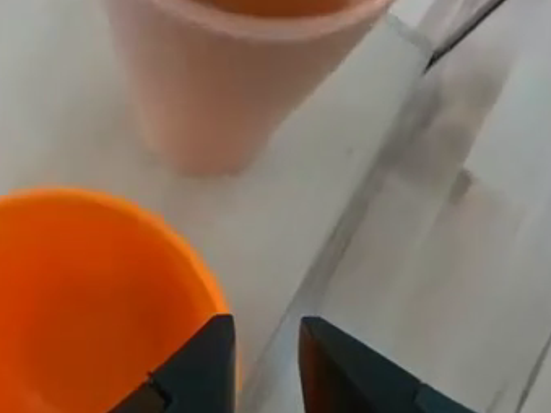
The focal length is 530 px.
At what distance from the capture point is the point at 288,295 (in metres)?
0.221

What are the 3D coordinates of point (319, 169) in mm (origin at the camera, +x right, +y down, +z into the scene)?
(18, -16, 235)

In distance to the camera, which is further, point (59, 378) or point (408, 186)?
point (408, 186)

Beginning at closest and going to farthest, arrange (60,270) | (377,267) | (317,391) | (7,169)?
(317,391)
(60,270)
(7,169)
(377,267)

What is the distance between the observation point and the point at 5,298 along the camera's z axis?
0.141 metres

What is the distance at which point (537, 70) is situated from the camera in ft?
1.058

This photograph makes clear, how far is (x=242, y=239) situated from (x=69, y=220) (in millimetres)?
100

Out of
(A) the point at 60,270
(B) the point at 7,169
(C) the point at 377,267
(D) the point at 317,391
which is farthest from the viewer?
(C) the point at 377,267

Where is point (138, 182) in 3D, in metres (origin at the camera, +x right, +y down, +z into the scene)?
(-0.057, -0.010, 0.215)

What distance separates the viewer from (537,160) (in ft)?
1.019

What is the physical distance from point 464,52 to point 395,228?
0.111m

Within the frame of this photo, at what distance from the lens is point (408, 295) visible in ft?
0.914

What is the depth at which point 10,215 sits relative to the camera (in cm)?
12.2

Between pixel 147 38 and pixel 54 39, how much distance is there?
129 mm

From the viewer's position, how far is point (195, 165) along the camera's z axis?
207mm

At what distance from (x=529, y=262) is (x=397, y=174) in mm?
86

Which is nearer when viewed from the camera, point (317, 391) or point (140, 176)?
point (317, 391)

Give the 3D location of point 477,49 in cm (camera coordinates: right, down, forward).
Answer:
(11.3, -8.8, 31.7)

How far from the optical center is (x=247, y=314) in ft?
0.706

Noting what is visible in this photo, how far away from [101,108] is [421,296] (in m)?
0.184

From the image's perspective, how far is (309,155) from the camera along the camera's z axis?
0.235 m

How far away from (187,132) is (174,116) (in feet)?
0.041
